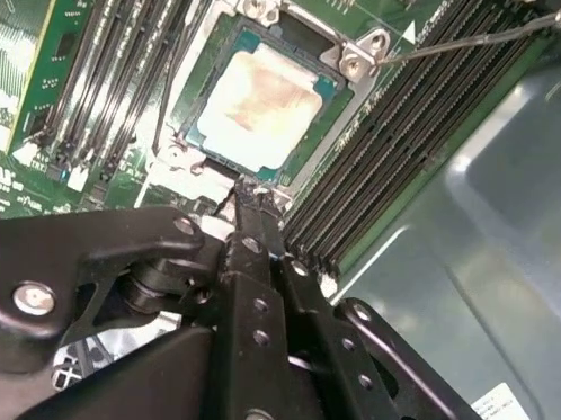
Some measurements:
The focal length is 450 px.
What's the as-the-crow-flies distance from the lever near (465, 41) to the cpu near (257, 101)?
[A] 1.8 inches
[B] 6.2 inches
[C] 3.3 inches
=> C
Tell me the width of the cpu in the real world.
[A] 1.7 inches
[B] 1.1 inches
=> A
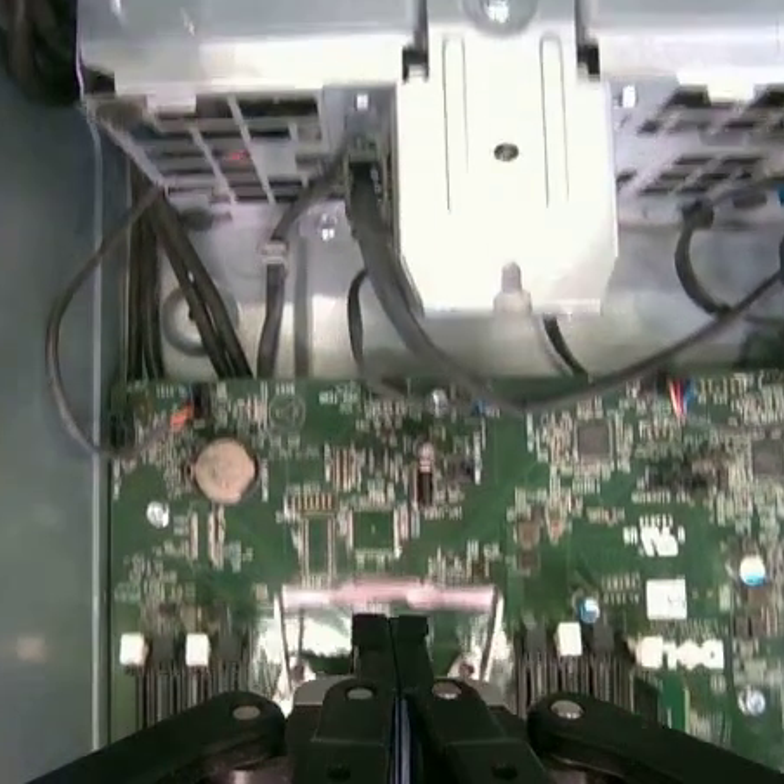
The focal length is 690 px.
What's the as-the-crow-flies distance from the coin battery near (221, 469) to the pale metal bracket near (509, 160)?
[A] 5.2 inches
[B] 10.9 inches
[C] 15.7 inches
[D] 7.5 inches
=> A
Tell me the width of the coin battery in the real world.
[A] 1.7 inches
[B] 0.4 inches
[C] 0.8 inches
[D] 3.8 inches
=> C
